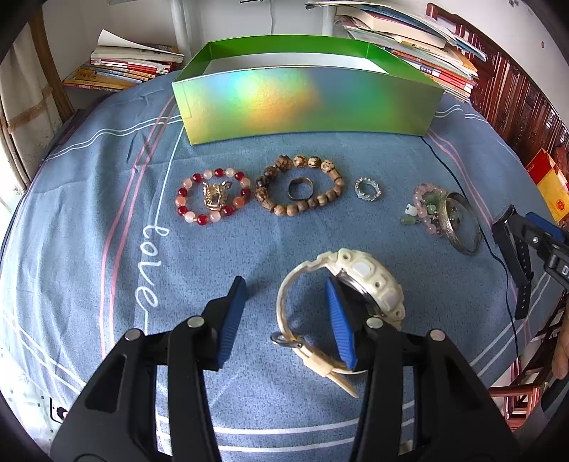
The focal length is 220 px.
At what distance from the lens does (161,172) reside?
7.15 inches

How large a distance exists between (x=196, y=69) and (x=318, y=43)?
20.6 centimetres

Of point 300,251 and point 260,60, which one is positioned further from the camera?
point 260,60

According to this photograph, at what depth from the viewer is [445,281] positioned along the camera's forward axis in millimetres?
125

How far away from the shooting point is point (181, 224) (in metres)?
0.15

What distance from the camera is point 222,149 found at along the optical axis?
195 mm

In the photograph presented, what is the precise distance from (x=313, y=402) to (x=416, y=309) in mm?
86

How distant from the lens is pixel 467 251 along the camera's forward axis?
131 millimetres

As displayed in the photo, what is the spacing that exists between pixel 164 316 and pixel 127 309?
3.2cm

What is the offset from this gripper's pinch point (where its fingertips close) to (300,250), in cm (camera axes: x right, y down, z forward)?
(1.1, -1.9, 1.1)

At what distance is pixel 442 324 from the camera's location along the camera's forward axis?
10.8cm

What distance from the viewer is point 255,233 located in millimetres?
148

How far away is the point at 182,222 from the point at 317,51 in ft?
1.11

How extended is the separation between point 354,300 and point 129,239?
6.45 inches

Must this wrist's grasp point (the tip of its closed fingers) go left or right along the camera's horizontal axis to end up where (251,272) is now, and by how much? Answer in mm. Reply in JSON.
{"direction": "left", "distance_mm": 20}

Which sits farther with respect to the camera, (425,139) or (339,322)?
(425,139)

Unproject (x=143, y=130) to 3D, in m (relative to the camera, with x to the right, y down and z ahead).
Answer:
(-0.187, -0.127, 0.226)

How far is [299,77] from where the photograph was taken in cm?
15.1

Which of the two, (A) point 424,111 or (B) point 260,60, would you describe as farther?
(B) point 260,60

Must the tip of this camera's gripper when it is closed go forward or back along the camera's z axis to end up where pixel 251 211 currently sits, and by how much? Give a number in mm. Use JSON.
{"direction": "forward", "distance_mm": 27}

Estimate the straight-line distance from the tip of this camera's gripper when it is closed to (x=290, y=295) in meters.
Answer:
0.009

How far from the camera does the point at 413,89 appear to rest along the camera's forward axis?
0.16 metres

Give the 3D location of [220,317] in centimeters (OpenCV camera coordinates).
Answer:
(-2.6, 3.7, 8.1)

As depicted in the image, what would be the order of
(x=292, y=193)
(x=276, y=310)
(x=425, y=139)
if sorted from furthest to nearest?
(x=425, y=139) > (x=292, y=193) > (x=276, y=310)

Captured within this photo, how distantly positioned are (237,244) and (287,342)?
0.07 m

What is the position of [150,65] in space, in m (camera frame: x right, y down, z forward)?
(-0.283, -0.341, 0.304)

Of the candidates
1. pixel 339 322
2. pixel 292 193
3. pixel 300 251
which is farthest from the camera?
pixel 292 193
